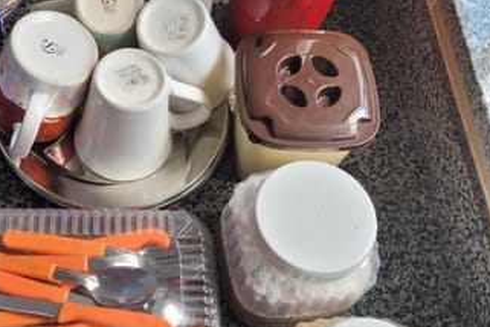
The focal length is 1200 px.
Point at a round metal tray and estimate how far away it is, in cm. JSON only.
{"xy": [142, 193], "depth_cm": 101.2}
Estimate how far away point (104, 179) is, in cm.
101.0
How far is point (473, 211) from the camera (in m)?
1.004
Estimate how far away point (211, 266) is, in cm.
98.6
